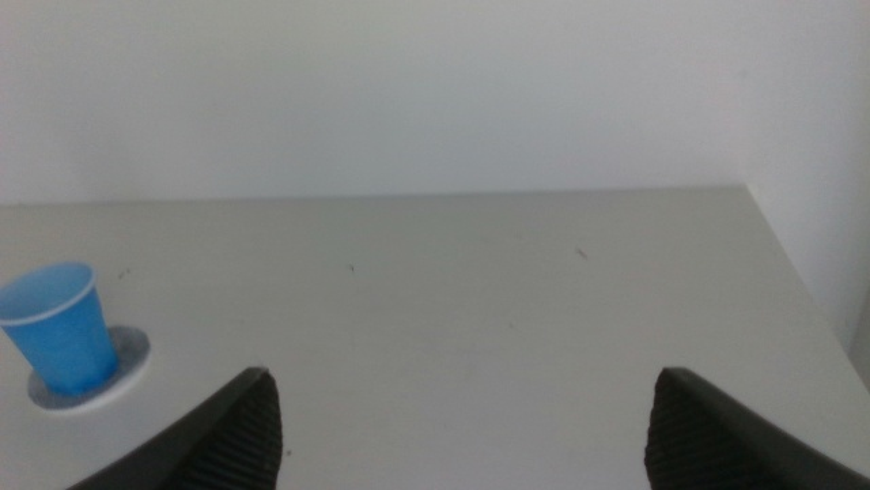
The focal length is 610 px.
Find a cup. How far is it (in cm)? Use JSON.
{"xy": [52, 321], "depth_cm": 40.0}
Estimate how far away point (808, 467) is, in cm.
8.0
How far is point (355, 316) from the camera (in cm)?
51.5
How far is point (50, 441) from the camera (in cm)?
40.2
